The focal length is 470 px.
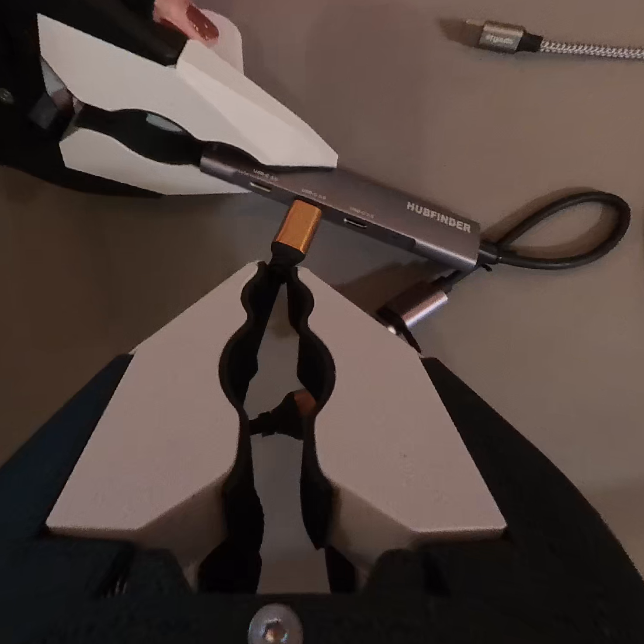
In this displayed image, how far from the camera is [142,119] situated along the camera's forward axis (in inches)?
6.69

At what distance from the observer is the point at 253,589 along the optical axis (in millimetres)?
182

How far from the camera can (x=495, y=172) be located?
0.633 ft

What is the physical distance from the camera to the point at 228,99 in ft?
0.477

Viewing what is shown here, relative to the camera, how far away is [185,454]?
0.242 feet

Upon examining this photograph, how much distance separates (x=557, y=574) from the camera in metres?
0.063

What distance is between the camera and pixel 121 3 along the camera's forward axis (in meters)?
0.126
